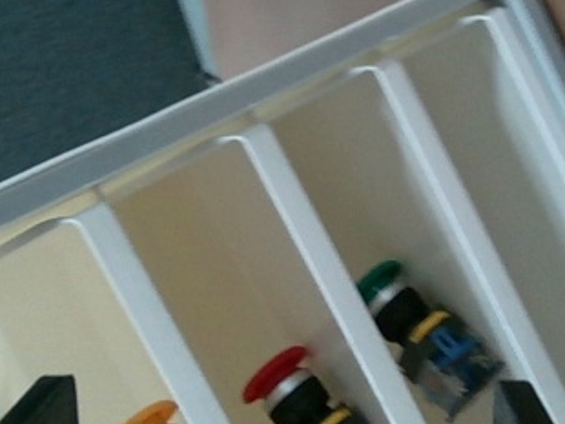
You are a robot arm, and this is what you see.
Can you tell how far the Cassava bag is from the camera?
Cassava bag not found
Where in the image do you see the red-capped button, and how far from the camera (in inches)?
(x=290, y=379), 13.4 in
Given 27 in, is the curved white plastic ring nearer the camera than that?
no curved white plastic ring visible
